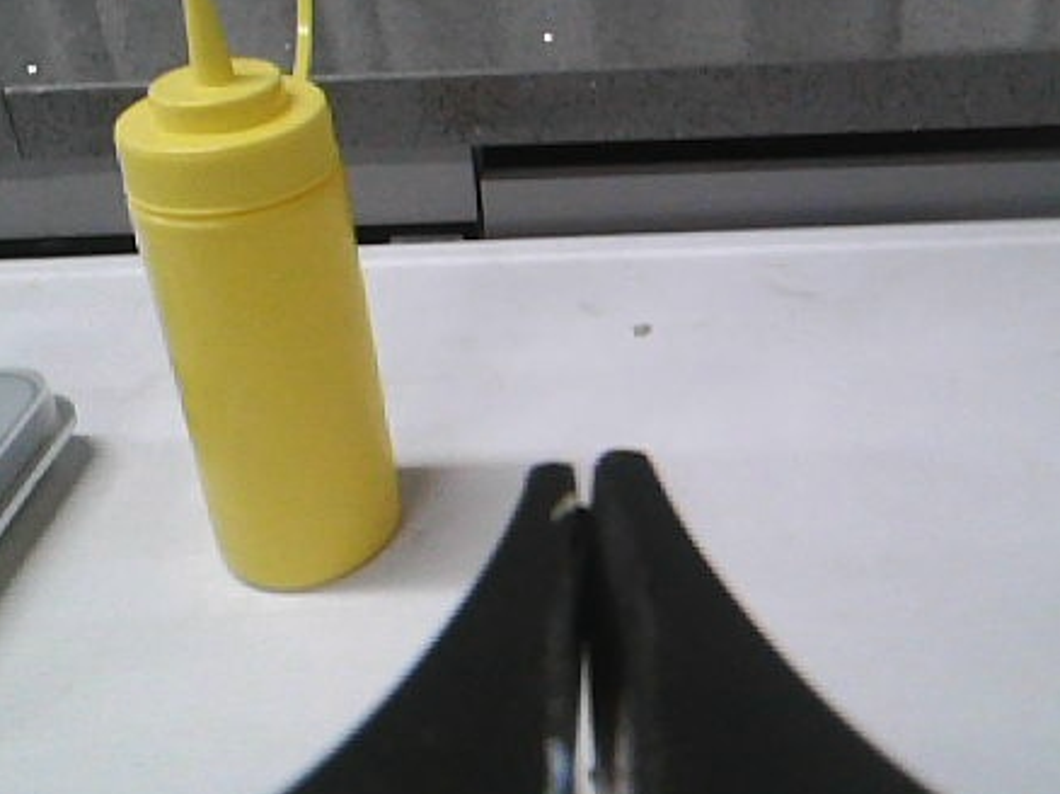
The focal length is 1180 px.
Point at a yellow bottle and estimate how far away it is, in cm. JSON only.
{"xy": [226, 151], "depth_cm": 31.5}
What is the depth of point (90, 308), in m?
0.563
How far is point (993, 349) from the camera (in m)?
0.486
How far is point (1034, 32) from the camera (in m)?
0.555
